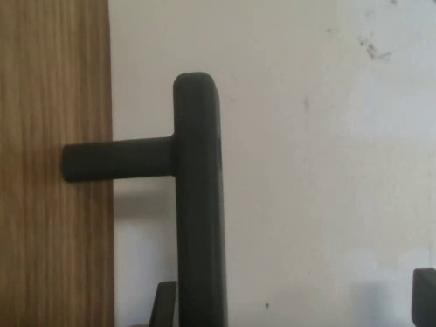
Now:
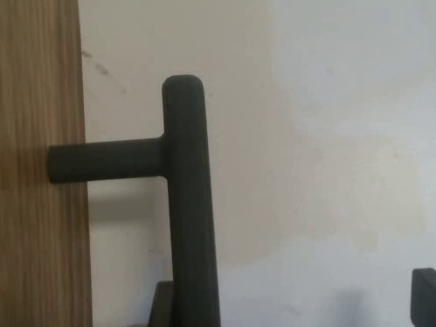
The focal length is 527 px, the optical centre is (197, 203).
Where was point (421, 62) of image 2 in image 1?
out of view
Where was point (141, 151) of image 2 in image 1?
moved
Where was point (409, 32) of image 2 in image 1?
out of view
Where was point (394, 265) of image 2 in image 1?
out of view
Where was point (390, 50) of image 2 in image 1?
out of view
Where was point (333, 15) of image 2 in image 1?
out of view
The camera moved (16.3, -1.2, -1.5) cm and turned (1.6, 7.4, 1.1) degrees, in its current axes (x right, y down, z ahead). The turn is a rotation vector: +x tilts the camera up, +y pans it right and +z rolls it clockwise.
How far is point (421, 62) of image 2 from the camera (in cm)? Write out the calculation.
Same point in image 1: out of view, so can't triangulate
Estimated depth ≈ 24.8 cm
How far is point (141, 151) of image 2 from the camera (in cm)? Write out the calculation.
Same point in image 1: it moved, so can't triangulate
Estimated depth ≈ 16.2 cm
